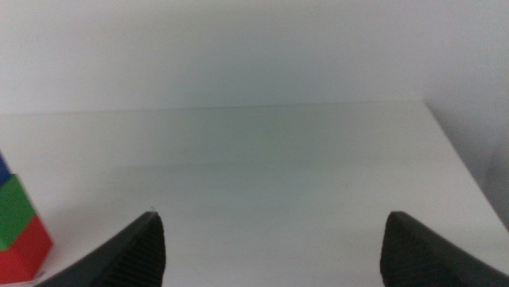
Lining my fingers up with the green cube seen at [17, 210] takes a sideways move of 231 mm to the left.
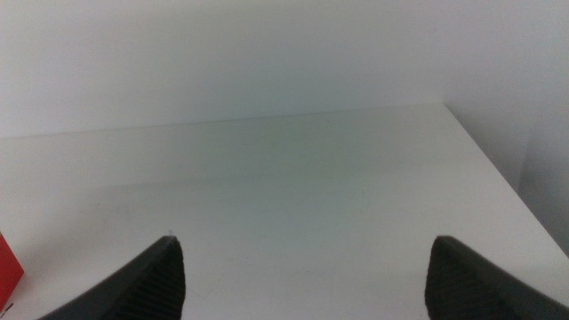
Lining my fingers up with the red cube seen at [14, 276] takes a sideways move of 251 mm to the left.
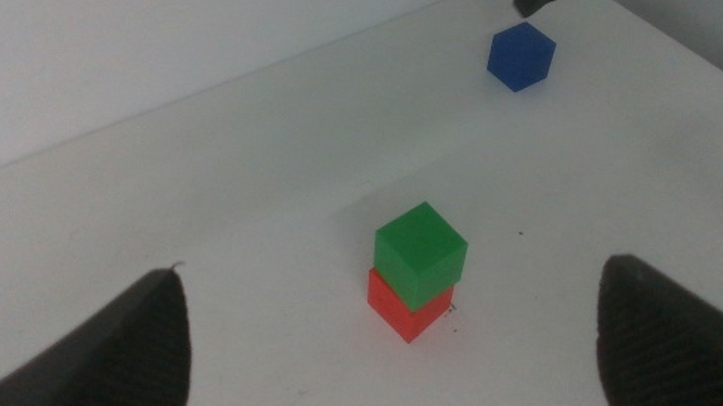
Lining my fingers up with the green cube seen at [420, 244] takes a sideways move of 31 mm to the right.
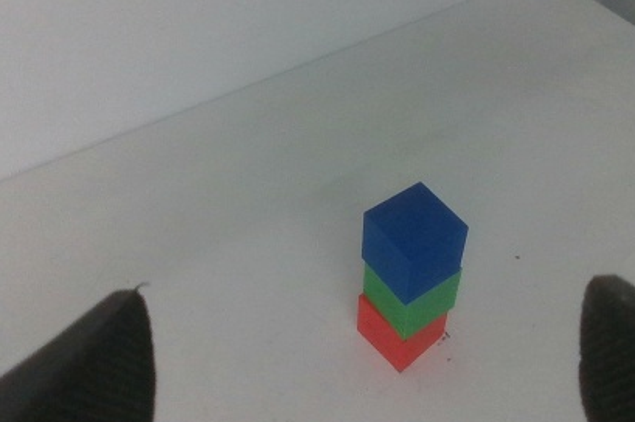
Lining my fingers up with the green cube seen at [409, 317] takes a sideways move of 41 mm to the right.
